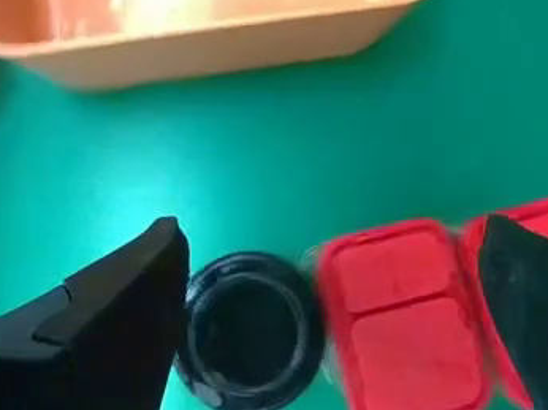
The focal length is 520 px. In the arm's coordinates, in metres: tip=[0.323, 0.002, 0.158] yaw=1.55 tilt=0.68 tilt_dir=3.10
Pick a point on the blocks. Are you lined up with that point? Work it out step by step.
Blocks: at (401, 323)
Going straight down, the gripper lands at: (311, 278)
Gap right in the picture ≈ 0.030 m
Gap up in the picture ≈ -0.014 m
Picture right, in the arm's axes = (cos(yaw), sin(yaw)) = (cos(1.55), sin(1.55)) = (0.021, 1.000)
Picture up, in the arm's axes = (-sin(yaw), cos(yaw)) = (-1.000, 0.021)
Move = gap right * picture right + gap up * picture up = 0.030 * (0.021, 1.000) + (-0.014) * (-1.000, 0.021) = (0.015, 0.030) m
New position = tip + move = (0.323, 0.002) + (0.015, 0.030) = (0.338, 0.032) m
Length of the move = sqrt(0.015^2 + 0.030^2) = 0.034 m
Lined up (within 0.02 m)? 0.034 >= 0.02, so no
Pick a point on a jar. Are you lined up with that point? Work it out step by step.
Jar: at (247, 333)
Going straight down, the gripper lands at: (311, 278)
Gap right in the picture ≈ -0.020 m
Gap up in the picture ≈ -0.017 m
Picture right, in the arm's axes = (cos(yaw), sin(yaw)) = (cos(1.55), sin(1.55)) = (0.021, 1.000)
Picture up, in the arm's axes = (-sin(yaw), cos(yaw)) = (-1.000, 0.021)
Move = gap right * picture right + gap up * picture up = -0.020 * (0.021, 1.000) + (-0.017) * (-1.000, 0.021) = (0.017, -0.020) m
New position = tip + move = (0.323, 0.002) + (0.017, -0.020) = (0.340, -0.018) m
Length of the move = sqrt(0.017^2 + (-0.020)^2) = 0.026 m
Lined up (within 0.02 m)? 0.026 >= 0.02, so no
